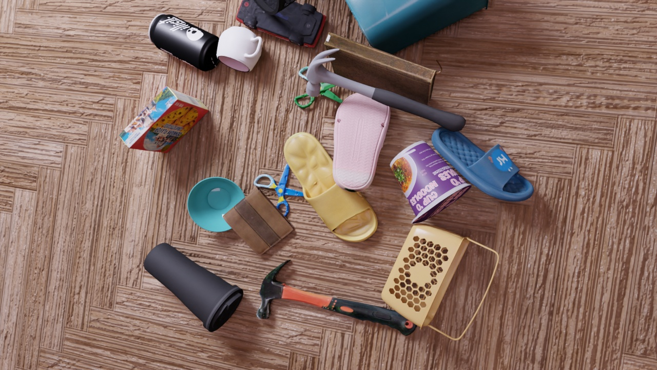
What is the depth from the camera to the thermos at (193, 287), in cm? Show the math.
Edges: (149, 251), (232, 314)
Real size across the view ≈ 22.3 cm
Apparent size = √((232 - 149)² + (314 - 251)²) = 104 px
Focal length ≈ 470 px
Distance from the camera = focal length × real size / apparent size = 470 × 22.3 / 104 = 100.8 cm
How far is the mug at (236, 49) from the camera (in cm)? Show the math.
Edges: (216, 49), (261, 49)
Real size across the view ≈ 9.4 cm
Apparent size = 261 - 216 = 45 px
Distance from the camera = focal length × real size / apparent size = 470 × 9.4 / 45 = 98.2 cm
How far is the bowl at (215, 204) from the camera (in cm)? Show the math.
Edges: (187, 197), (244, 197)
Real size across the view ≈ 12.2 cm
Apparent size = 244 - 187 = 57 px
Distance from the camera = focal length × real size / apparent size = 470 × 12.2 / 57 = 100.6 cm
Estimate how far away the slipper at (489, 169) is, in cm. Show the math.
Edges: (440, 127), (518, 201)
Real size across the view ≈ 19.9 cm
Apparent size = √((518 - 440)² + (201 - 127)²) = 108 px
Distance from the camera = focal length × real size / apparent size = 470 × 19.9 / 108 = 86.6 cm
